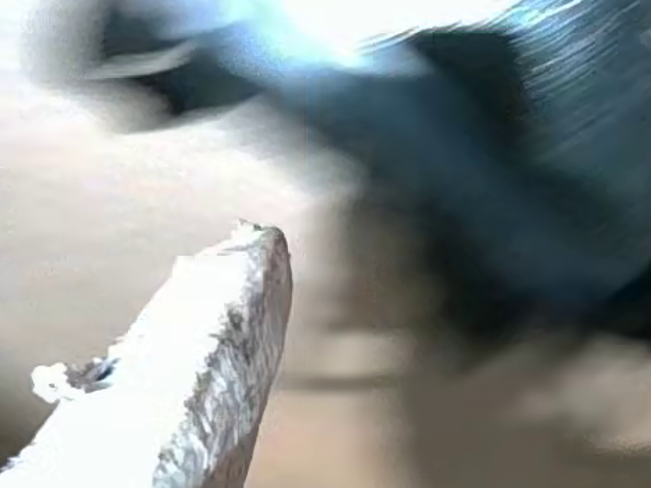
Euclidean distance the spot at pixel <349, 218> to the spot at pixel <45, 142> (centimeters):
14.4
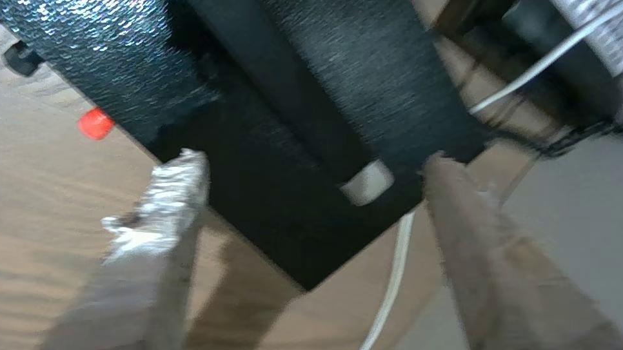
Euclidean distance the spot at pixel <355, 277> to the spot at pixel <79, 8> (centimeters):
42.4
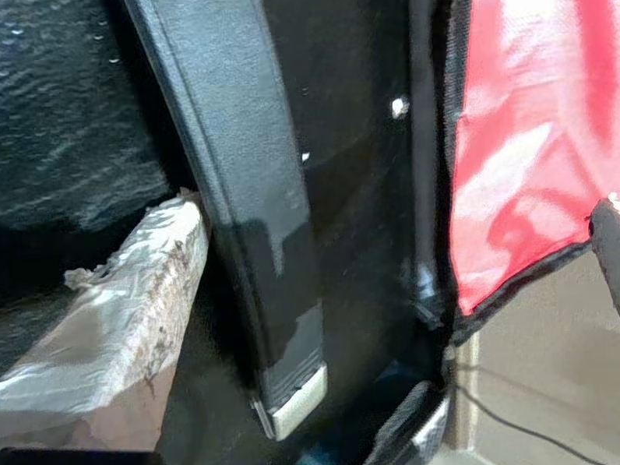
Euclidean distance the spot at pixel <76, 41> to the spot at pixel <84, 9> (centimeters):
0.6
